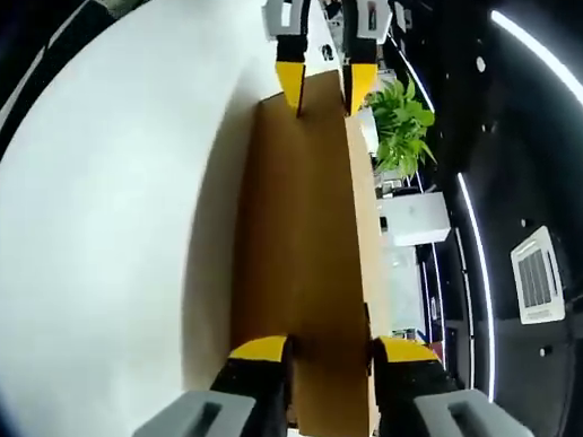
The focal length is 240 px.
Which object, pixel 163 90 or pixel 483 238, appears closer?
pixel 163 90

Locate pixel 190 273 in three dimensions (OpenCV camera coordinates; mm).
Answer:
(-60, 31, 129)

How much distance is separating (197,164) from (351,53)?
150 mm

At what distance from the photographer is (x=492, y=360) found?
2195mm

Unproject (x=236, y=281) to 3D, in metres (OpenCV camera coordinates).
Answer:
(-0.037, 0.042, 0.153)

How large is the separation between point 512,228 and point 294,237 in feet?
10.956

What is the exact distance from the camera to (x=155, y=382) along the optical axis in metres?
0.083

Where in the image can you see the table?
(103,238)

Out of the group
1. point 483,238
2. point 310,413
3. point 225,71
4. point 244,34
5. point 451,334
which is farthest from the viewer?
point 451,334

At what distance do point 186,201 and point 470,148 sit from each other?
157.58 inches

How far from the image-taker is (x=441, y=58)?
280.4 centimetres

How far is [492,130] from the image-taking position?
2.150 meters

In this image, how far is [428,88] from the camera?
3.607 m

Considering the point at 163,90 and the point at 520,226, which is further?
the point at 520,226

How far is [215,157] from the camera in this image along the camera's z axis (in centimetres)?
16.6

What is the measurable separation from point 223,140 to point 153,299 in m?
0.127

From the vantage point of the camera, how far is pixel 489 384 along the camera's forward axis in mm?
2117

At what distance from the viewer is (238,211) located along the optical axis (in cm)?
17.4

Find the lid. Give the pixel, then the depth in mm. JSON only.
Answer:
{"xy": [306, 250], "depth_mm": 131}
